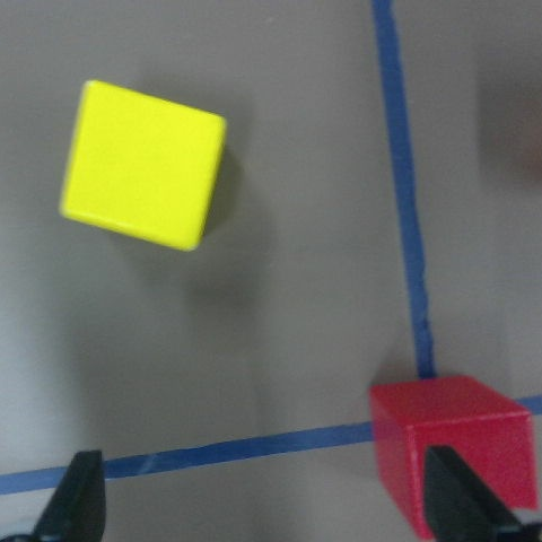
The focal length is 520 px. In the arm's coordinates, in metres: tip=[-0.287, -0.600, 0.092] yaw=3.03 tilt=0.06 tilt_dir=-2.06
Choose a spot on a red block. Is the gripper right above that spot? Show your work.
Red block: at (457, 412)
Going straight down, the gripper lands at: (242, 384)
Error right in the picture ≈ 0.083 m
Error up in the picture ≈ -0.002 m
Picture right, in the arm's axes = (cos(yaw), sin(yaw)) = (cos(3.03), sin(3.03)) = (-0.994, 0.111)
Picture up, in the arm's axes = (-sin(yaw), cos(yaw)) = (-0.111, -0.994)
Move = error right × picture right + error up × picture up = 0.083 × (-0.994, 0.111) + (-0.002) × (-0.111, -0.994) = (-0.082, 0.011) m
Target = tip + move = (-0.287, -0.600) + (-0.082, 0.011) = (-0.369, -0.589) m
Distance to move = √((-0.082)² + 0.011²) = 0.083 m
Lined up (within 0.02 m)? 0.083 ≥ 0.02, so no
